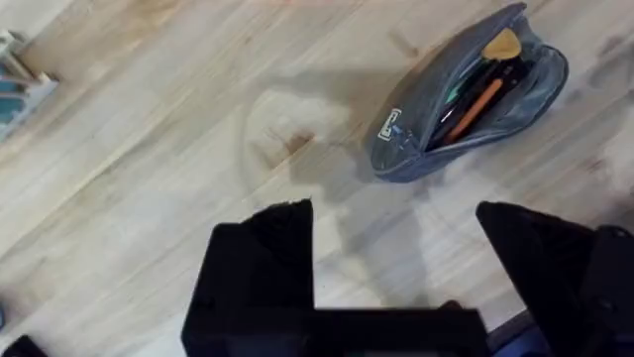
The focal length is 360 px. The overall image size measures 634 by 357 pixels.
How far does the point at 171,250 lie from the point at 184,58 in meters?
0.256

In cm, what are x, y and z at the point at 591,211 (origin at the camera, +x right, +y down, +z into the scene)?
(35.8, 3.8, 46.4)

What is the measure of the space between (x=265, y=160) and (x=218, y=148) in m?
0.064

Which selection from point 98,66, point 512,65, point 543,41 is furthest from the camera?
point 98,66

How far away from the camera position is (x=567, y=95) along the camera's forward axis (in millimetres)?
444

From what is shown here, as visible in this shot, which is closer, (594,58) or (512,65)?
(512,65)

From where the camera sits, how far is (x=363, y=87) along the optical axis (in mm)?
454

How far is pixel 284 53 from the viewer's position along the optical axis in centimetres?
45.2

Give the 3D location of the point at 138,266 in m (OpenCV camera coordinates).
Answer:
(-0.245, 0.117, 0.502)

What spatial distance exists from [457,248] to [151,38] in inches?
18.89

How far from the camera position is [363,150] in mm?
465

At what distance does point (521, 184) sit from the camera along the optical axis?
18.23 inches

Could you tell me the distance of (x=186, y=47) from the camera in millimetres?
456

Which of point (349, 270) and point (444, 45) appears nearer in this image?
point (444, 45)

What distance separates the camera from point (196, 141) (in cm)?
47.3

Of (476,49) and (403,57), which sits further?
(403,57)

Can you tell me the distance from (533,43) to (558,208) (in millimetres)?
211

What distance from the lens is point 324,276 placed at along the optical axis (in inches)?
19.38

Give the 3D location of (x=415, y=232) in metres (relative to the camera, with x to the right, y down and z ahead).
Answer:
(0.135, 0.067, 0.479)

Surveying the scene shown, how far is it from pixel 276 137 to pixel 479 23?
27.6 cm

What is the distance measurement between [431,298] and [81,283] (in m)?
0.489

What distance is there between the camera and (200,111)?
0.467 meters

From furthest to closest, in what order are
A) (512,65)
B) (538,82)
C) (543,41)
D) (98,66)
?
(98,66), (543,41), (512,65), (538,82)
